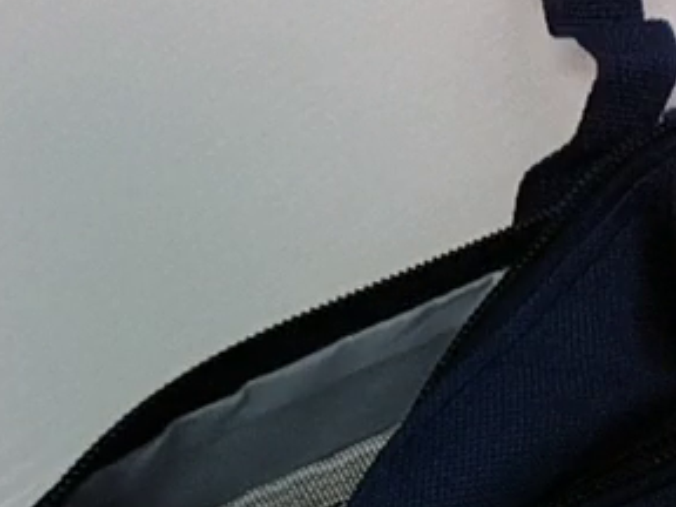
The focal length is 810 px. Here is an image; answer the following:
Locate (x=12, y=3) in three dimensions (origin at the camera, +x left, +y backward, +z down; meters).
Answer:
(0.090, -0.210, -0.073)

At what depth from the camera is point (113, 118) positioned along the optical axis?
188 millimetres

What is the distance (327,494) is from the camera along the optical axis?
0.457 ft

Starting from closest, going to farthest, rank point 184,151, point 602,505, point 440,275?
point 602,505, point 440,275, point 184,151

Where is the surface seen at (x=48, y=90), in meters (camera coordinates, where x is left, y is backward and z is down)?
(0.073, -0.195, -0.043)

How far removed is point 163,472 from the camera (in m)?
0.138

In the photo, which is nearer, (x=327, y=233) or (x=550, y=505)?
(x=550, y=505)

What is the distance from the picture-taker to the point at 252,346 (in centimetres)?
14.8

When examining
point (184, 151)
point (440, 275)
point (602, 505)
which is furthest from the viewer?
point (184, 151)

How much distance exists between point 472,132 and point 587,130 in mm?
25

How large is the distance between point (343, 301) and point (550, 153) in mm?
57

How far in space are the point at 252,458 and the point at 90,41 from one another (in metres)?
0.120

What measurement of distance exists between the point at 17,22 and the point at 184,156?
0.072m

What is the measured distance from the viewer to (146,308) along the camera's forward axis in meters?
0.167

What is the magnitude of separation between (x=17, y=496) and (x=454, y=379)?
0.093 m

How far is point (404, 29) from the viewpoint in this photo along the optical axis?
0.624 feet

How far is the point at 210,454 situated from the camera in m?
0.141

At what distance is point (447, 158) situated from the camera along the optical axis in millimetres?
175

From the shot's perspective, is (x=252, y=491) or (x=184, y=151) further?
(x=184, y=151)

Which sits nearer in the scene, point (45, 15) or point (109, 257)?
point (109, 257)

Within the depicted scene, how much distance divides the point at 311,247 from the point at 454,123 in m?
0.043

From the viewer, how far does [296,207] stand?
6.81 inches

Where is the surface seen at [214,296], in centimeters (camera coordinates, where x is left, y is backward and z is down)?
(2.6, -16.6, 0.9)
